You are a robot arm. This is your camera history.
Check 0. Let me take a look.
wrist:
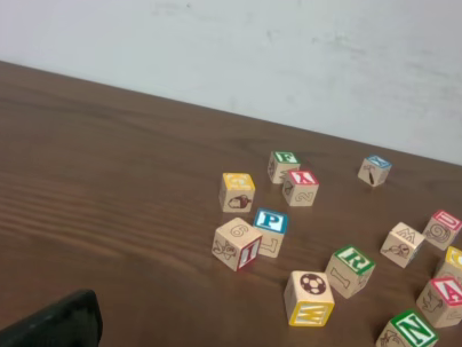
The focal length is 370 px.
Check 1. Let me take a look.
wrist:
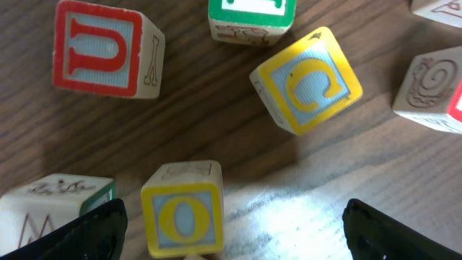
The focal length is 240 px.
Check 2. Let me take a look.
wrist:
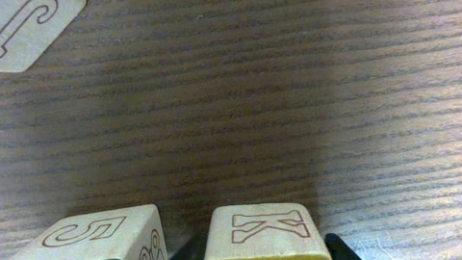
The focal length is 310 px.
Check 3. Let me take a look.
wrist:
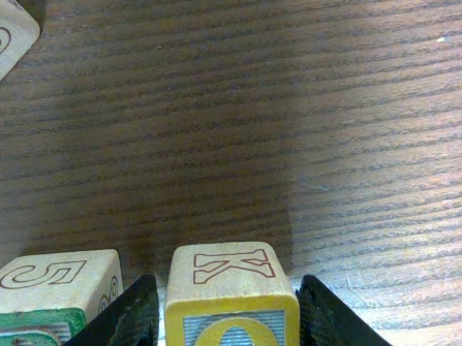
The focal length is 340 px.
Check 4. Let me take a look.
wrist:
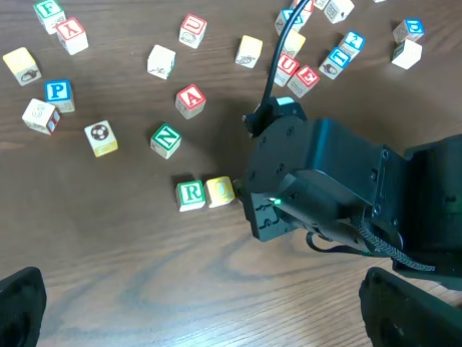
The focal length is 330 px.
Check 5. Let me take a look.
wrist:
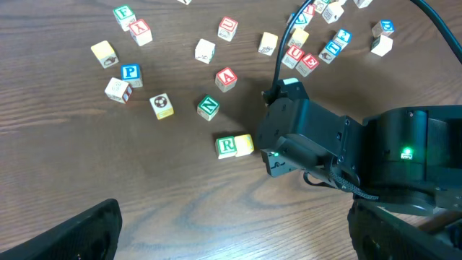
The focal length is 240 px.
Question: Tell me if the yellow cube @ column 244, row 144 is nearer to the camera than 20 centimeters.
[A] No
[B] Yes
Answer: A

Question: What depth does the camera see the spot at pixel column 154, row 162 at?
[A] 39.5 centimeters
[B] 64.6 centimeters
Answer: A

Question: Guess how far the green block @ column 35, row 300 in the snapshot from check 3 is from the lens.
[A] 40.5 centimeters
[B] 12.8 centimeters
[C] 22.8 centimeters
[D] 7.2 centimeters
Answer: D

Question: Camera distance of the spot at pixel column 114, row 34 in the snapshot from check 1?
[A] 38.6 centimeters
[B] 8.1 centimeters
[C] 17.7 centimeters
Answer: B

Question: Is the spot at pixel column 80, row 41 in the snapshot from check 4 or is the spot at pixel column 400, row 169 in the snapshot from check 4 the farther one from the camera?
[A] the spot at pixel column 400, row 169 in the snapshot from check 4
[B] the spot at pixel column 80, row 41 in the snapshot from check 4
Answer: B

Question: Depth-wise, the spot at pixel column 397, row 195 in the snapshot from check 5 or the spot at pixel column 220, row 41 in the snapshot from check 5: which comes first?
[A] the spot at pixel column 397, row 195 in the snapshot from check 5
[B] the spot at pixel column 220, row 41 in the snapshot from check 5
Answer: A

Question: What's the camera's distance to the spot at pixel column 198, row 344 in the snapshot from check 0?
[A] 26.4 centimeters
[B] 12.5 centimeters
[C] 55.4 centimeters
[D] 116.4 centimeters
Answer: A

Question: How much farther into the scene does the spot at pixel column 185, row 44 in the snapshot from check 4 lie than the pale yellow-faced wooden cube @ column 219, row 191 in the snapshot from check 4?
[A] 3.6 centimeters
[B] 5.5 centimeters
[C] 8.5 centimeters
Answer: C

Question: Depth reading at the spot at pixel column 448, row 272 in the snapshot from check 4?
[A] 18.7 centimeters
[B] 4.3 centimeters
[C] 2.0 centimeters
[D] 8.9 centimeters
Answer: A

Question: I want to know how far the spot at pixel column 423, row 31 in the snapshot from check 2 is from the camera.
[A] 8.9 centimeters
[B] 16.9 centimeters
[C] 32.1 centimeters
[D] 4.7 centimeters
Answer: A

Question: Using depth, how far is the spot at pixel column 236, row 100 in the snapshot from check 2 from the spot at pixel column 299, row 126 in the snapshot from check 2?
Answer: 2.1 centimeters

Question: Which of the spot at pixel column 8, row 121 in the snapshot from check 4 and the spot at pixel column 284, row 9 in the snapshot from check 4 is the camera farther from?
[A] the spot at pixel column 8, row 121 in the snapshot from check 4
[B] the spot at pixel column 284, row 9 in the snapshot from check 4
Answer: B

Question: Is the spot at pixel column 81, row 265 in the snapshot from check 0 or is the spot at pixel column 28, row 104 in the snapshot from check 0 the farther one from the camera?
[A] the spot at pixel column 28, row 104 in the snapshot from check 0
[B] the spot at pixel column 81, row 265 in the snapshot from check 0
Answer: A

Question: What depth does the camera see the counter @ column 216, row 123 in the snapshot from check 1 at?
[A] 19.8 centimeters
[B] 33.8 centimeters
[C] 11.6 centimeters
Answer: C

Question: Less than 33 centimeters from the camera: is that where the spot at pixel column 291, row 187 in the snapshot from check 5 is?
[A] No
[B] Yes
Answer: A

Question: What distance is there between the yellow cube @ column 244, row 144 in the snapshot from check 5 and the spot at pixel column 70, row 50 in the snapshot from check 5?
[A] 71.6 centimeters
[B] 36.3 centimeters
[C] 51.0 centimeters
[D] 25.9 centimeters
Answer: B

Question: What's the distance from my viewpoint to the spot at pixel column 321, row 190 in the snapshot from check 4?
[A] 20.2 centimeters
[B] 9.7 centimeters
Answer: A

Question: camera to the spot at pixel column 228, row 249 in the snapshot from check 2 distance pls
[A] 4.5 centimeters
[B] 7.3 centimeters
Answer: B

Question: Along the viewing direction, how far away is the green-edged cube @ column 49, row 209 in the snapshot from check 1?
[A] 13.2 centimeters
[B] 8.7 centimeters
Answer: B

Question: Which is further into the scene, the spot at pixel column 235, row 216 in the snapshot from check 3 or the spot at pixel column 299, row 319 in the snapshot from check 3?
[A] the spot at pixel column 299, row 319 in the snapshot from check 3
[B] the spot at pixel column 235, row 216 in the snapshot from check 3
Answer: B

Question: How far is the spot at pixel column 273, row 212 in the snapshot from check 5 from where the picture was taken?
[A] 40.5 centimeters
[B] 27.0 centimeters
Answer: A

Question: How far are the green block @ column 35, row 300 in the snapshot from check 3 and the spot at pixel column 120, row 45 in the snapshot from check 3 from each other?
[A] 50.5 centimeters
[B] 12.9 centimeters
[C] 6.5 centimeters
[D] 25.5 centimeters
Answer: C

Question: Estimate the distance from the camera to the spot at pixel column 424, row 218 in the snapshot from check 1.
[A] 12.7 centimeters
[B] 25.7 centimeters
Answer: A

